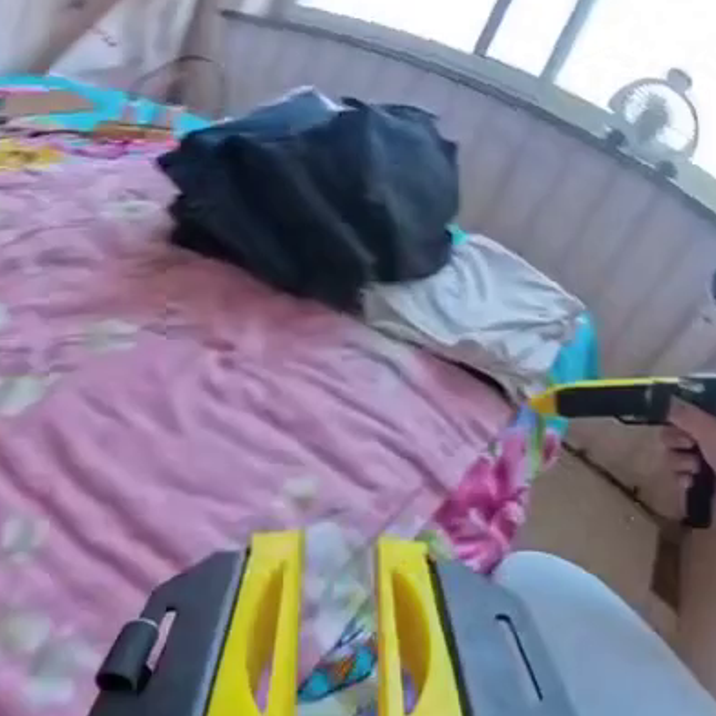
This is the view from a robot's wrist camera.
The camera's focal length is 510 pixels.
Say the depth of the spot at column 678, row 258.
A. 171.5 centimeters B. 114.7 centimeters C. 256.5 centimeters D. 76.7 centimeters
A
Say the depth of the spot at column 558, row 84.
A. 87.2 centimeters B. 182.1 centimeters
B
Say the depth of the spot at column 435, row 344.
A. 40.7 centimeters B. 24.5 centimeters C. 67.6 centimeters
C
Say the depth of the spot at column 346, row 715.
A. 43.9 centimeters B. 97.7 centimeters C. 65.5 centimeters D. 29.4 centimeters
D
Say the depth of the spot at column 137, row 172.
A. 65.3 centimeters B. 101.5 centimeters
B
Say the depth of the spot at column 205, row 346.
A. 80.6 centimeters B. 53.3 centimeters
B
